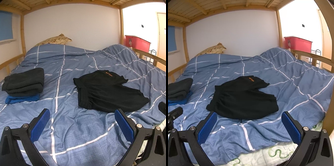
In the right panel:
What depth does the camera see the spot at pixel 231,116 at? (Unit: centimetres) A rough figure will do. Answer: 26 cm
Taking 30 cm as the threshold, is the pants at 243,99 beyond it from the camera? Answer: Yes
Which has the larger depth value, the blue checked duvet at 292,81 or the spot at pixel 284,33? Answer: The spot at pixel 284,33
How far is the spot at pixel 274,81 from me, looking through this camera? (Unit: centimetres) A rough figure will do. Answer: 52 cm
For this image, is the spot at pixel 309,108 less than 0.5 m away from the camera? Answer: Yes
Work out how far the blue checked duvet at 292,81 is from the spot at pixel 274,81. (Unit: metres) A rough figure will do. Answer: 0.12 m
